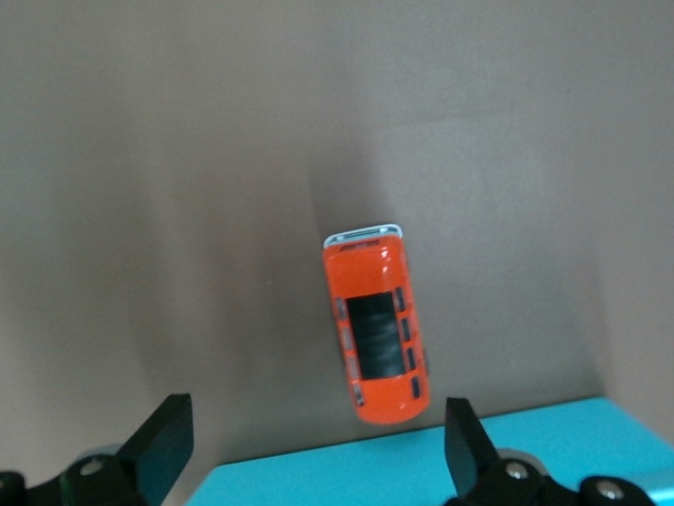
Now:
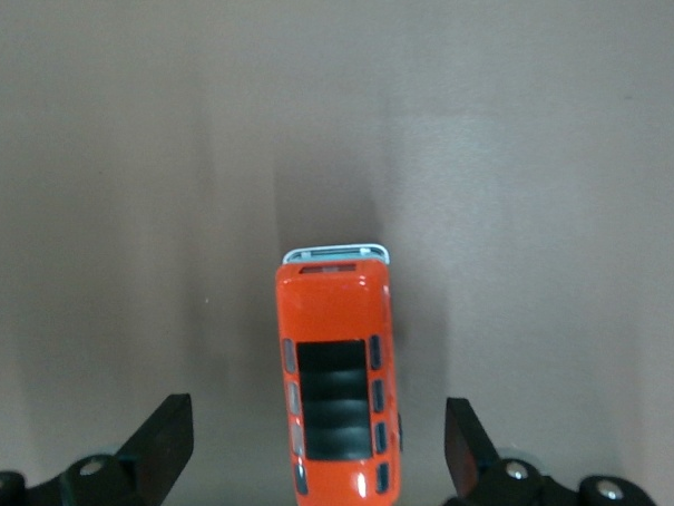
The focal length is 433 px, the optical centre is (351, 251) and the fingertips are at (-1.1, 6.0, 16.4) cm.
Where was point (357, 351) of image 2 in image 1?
[387, 300]
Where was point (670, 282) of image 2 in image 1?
[617, 225]
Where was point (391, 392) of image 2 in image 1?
[415, 326]
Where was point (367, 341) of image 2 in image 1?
[393, 292]
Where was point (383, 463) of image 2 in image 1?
[414, 376]
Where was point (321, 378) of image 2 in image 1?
[363, 321]
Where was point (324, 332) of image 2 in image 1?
[362, 290]
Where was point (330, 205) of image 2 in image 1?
[353, 198]
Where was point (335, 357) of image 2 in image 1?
[372, 306]
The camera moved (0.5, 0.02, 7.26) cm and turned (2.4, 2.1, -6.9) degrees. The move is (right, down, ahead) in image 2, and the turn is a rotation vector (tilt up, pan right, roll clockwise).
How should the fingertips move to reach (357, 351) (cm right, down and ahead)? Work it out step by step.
Match in image 1: (387, 300)
Lens distortion: small
Without the rotation = (387, 300) rotated by (-2.4, -2.1, 6.9) degrees = (364, 321)
Disparity in y = 321 - 351 = -30 px
Pixels from centre = 321 - 251 = 70 px
Depth = (focal length · move down - pixels from centre · move ahead) / disparity = (433 · 0.02 - 70 · 7.26) / (-30) = (8.66 - 508.2) / (-30) = -499.54 / (-30) = 16.7 cm
Right of the camera = (x - centre x) · depth / focal length = (357 - 351) · 16.7 / 433 = 0.2 cm
Down from the camera = (y - centre y) · depth / focal length = (351 - 251) · 16.7 / 433 = 3.9 cm
From the fingertips = (right, down, depth) - fingertips = (0.2, 3.9, 16.7) - (-1.1, 6.0, 16.4) = (1.3, -2.1, 0.3) cm
If I closed now, would that point be between the fingertips? no
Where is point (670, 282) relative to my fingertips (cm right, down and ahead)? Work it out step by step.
Match in image 1: (617, 225)
Lens distortion: small
Without the rotation = (617, 225) rotated by (-2.4, -2.1, 6.9) degrees = (596, 274)
Disparity in x = 596 - 670 = -74 px
Pixels from centre = 596 - 351 = 245 px
Depth = (focal length · move right - pixels from centre · move ahead) / disparity = (433 · 0.5 - 245 · 7.26) / (-74) = (216.5 - 1778.7) / (-74) = -1562.2 / (-74) = 21.1 cm
Right of the camera ≈ 15.8 cm
Down from the camera ≈ 1.5 cm
From the fingertips = (right, down, depth) - fingertips = (15.8, 1.5, 21.1) - (-1.1, 6.0, 16.4) = (16.9, -4.5, 4.7) cm
If I closed now, would that point be between the fingertips? no
